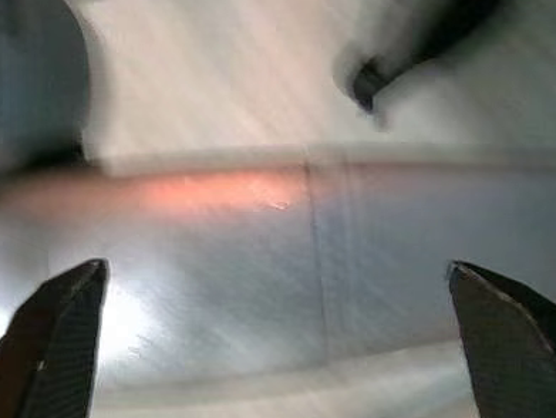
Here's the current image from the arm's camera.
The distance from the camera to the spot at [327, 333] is 176 mm.
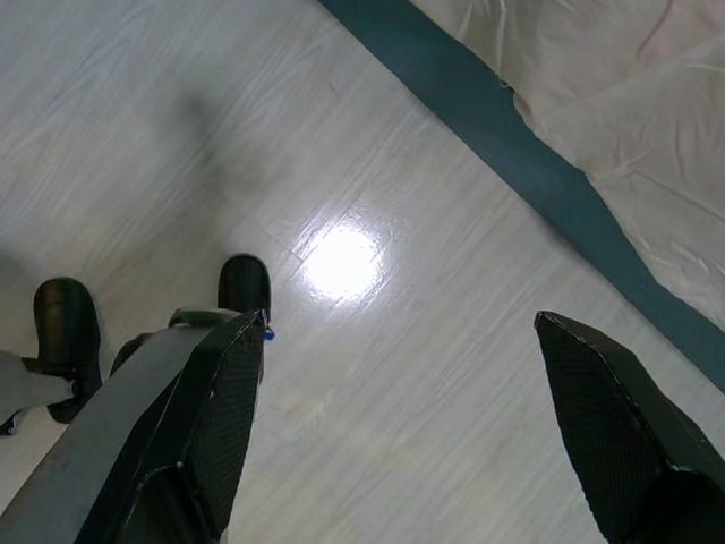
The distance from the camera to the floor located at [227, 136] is 591 mm.
